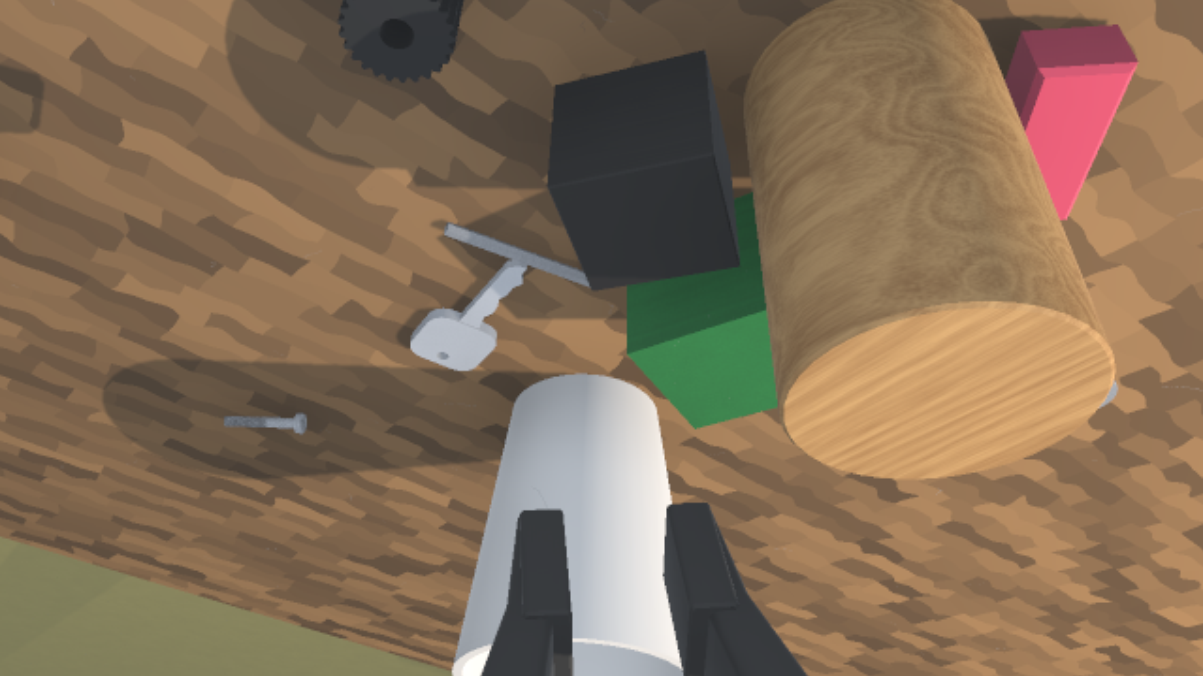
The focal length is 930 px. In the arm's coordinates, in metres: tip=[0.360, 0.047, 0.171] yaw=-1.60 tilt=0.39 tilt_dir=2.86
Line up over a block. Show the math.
Block: at (644, 174)
Spot straight below the gripper: (617, 231)
Offset right in the picture ≈ 0.005 m
Offset up in the picture ≈ 0.018 m
Picture right, in the arm's axes = (cos(yaw), sin(yaw)) = (cos(-1.60), sin(-1.60)) = (-0.029, -1.000)
Picture up, in the arm's axes = (-sin(yaw), cos(yaw)) = (1.000, -0.029)
Move = offset right * picture right + offset up * picture up = 0.005 * (-0.029, -1.000) + 0.018 * (1.000, -0.029) = (0.018, -0.006) m
Target = tip + move = (0.360, 0.047) + (0.018, -0.006) = (0.378, 0.041) m
Length of the move = sqrt(0.018^2 + (-0.006)^2) = 0.019 m
Lined up to begin with (within 0.02 m)? 0.019 < 0.02, so yes
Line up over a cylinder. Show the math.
Cylinder: at (912, 247)
Spot straight below the gripper: (617, 231)
Offset right in the picture ≈ 0.047 m
Offset up in the picture ≈ 0.038 m
Picture right, in the arm's axes = (cos(yaw), sin(yaw)) = (cos(-1.60), sin(-1.60)) = (-0.029, -1.000)
Picture up, in the arm's axes = (-sin(yaw), cos(yaw)) = (1.000, -0.029)
Move = offset right * picture right + offset up * picture up = 0.047 * (-0.029, -1.000) + 0.038 * (1.000, -0.029) = (0.037, -0.048) m
Target = tip + move = (0.360, 0.047) + (0.037, -0.048) = (0.397, -0.001) m
Length of the move = sqrt(0.037^2 + (-0.048)^2) = 0.061 m
Lined up to begin with (within 0.02 m)? 0.061 >= 0.02, so no
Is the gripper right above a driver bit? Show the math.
Driver bit: at (514, 253)
Spot straight below the gripper: (617, 231)
Offset right in the picture ≈ -0.027 m
Offset up in the picture ≈ -0.044 m
Picture right, in the arm's axes = (cos(yaw), sin(yaw)) = (cos(-1.60), sin(-1.60)) = (-0.029, -1.000)
Picture up, in the arm's axes = (-sin(yaw), cos(yaw)) = (1.000, -0.029)
Move = offset right * picture right + offset up * picture up = -0.027 * (-0.029, -1.000) + (-0.044) * (1.000, -0.029) = (-0.043, 0.028) m
Target = tip + move = (0.360, 0.047) + (-0.043, 0.028) = (0.317, 0.075) m
Length of the move = sqrt((-0.043)^2 + 0.028^2) = 0.051 m
Lined up (within 0.02 m)? 0.051 >= 0.02, so no
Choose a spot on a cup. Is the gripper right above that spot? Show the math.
Cup: at (610, 537)
Spot straight below the gripper: (617, 231)
Offset right in the picture ≈ 0.004 m
Offset up in the picture ≈ -0.100 m
Picture right, in the arm's axes = (cos(yaw), sin(yaw)) = (cos(-1.60), sin(-1.60)) = (-0.029, -1.000)
Picture up, in the arm's axes = (-sin(yaw), cos(yaw)) = (1.000, -0.029)
Move = offset right * picture right + offset up * picture up = 0.004 * (-0.029, -1.000) + (-0.100) * (1.000, -0.029) = (-0.100, -0.001) m
Target = tip + move = (0.360, 0.047) + (-0.100, -0.001) = (0.260, 0.046) m
Length of the move = sqrt((-0.100)^2 + (-0.001)^2) = 0.100 m
Lined up (within 0.02 m)? 0.100 >= 0.02, so no
